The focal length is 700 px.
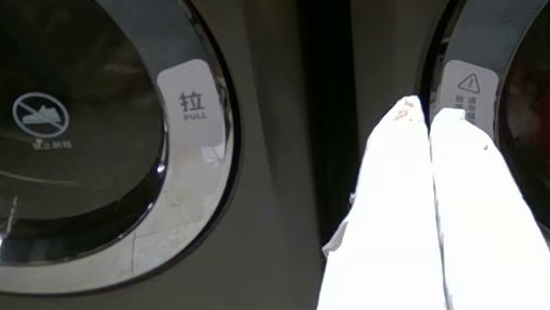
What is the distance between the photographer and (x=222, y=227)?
33.40 inches

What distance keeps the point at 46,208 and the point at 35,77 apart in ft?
0.634

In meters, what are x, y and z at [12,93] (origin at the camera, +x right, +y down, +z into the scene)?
(-0.263, -0.061, 0.750)

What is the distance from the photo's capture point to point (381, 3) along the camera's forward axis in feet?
2.065

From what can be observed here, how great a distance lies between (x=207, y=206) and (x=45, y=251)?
22.6 centimetres

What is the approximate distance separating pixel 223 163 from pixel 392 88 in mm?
206

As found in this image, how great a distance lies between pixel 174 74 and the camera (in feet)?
2.313

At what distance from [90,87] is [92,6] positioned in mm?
94

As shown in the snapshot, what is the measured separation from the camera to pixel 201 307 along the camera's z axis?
0.954 meters

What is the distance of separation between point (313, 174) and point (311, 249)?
0.107 m

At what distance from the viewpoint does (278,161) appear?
787mm

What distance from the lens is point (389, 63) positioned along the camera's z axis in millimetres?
666

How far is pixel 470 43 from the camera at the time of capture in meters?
0.634

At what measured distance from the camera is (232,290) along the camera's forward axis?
926mm

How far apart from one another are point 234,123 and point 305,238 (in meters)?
0.199

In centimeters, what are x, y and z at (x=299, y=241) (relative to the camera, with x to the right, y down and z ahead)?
(3.0, 10.6, 87.0)

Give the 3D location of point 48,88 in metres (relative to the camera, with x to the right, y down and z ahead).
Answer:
(-0.225, -0.066, 0.741)

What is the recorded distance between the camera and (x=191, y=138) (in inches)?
29.75
